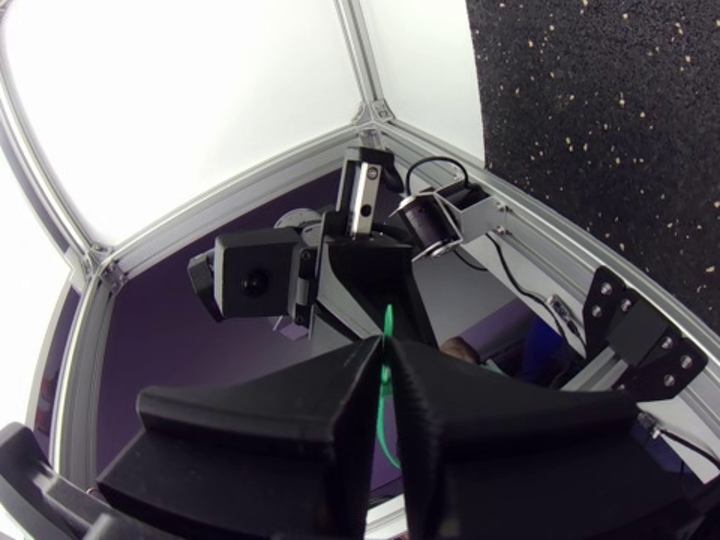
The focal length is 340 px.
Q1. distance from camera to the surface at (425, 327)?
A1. 0.149 m

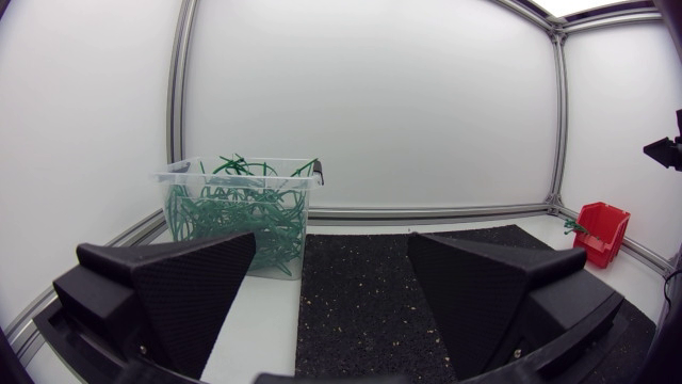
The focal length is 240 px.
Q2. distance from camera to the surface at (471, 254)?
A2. 0.061 m

